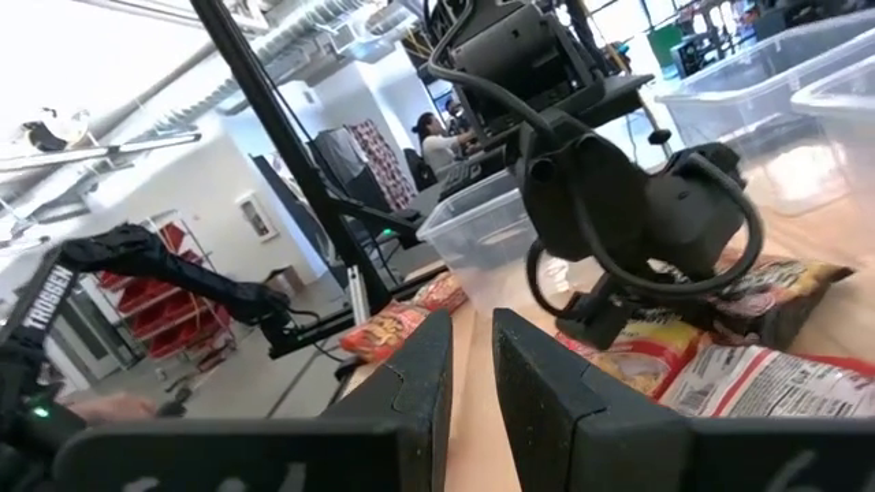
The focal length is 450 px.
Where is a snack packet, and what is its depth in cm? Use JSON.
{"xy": [375, 339], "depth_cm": 62.0}
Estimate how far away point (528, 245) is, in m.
0.549
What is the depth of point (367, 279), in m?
0.831
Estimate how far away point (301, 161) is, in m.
0.766
